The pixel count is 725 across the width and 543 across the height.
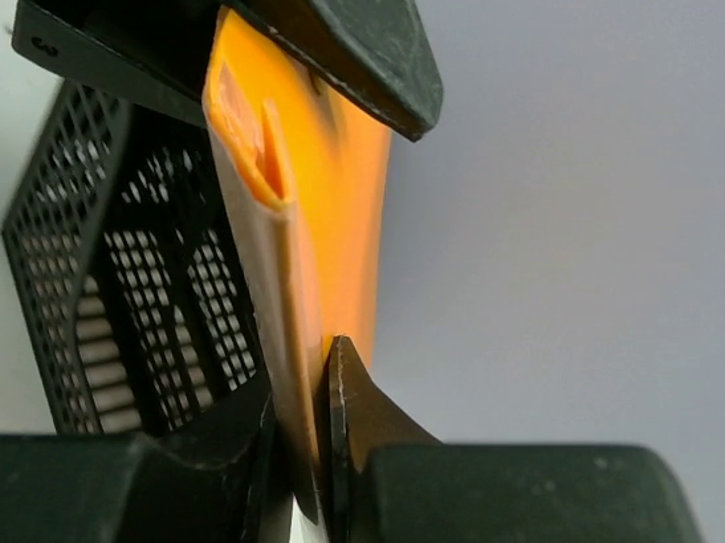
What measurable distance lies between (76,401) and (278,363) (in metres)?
0.393

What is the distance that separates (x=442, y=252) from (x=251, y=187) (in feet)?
1.521

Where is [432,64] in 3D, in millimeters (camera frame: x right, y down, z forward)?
(14, -42, 107)

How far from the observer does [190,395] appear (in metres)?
0.515

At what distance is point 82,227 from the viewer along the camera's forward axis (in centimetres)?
36.1

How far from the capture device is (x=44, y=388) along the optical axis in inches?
17.25

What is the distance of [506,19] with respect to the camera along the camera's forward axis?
417 millimetres

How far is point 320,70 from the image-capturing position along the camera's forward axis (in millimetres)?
93

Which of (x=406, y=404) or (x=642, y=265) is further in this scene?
(x=406, y=404)

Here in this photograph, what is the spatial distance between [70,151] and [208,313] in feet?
0.831

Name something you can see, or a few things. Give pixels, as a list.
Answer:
- folder (300, 216)

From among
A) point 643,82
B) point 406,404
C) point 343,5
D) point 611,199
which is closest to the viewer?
point 343,5

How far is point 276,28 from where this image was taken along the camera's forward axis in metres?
0.087

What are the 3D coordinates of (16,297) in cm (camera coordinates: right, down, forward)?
(-32.0, 2.4, 46.1)

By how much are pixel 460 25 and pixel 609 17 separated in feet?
0.363

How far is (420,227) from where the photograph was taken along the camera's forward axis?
52.3 cm

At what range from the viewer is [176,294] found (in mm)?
565

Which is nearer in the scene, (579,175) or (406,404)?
(579,175)
